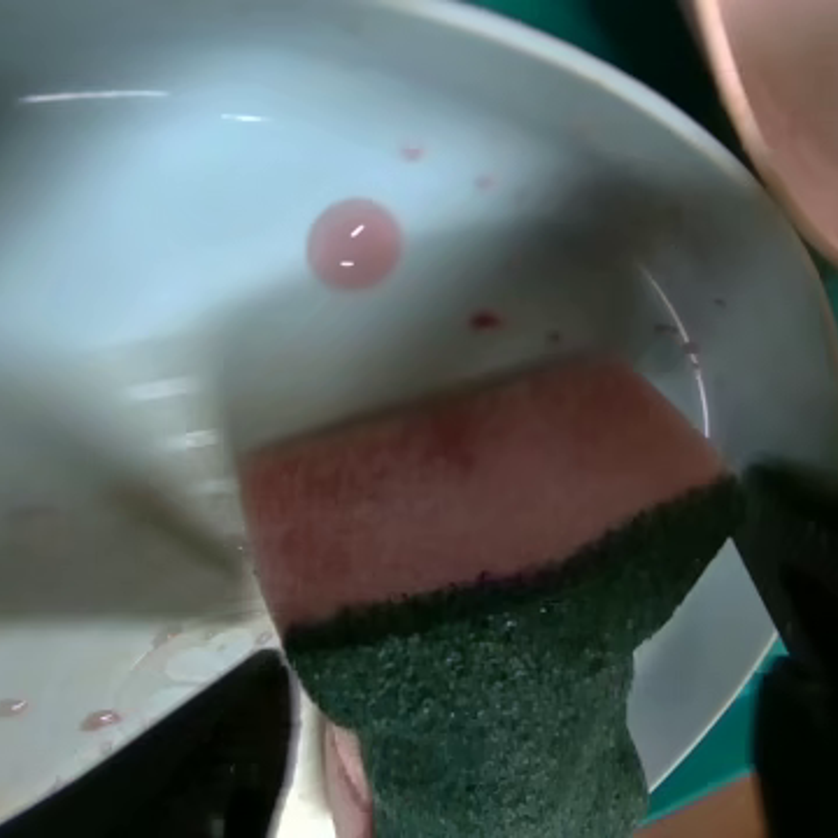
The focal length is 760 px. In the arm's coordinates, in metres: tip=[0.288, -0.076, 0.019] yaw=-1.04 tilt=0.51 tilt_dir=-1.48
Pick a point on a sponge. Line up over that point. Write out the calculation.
Sponge: at (492, 527)
Going straight down, the gripper lands at: (515, 689)
Gap right in the image ≈ -0.002 m
Gap up in the image ≈ 0.027 m
Image right, in the arm's axes = (cos(yaw), sin(yaw)) = (cos(-1.04), sin(-1.04)) = (0.506, -0.862)
Image up, in the arm's axes = (-sin(yaw), cos(yaw)) = (0.862, 0.506)
Move = gap right * image right + gap up * image up = -0.002 * (0.506, -0.862) + 0.027 * (0.862, 0.506) = (0.022, 0.015) m
Goal = tip + move = (0.288, -0.076) + (0.022, 0.015) = (0.310, -0.061) m
Distance to move = sqrt(0.022^2 + 0.015^2) = 0.027 m
Lined up already (within 0.02 m)? 0.027 >= 0.02, so no
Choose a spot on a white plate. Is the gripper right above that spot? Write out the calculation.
White plate: at (68, 161)
Going straight down, the gripper lands at: (515, 689)
Gap right in the image ≈ -0.030 m
Gap up in the image ≈ 0.064 m
Image right, in the arm's axes = (cos(yaw), sin(yaw)) = (cos(-1.04), sin(-1.04)) = (0.506, -0.862)
Image up, in the arm's axes = (-sin(yaw), cos(yaw)) = (0.862, 0.506)
Move = gap right * image right + gap up * image up = -0.030 * (0.506, -0.862) + 0.064 * (0.862, 0.506) = (0.040, 0.058) m
Goal = tip + move = (0.288, -0.076) + (0.040, 0.058) = (0.328, -0.018) m
Distance to move = sqrt(0.040^2 + 0.058^2) = 0.070 m
Lined up (within 0.02 m)? 0.070 >= 0.02, so no
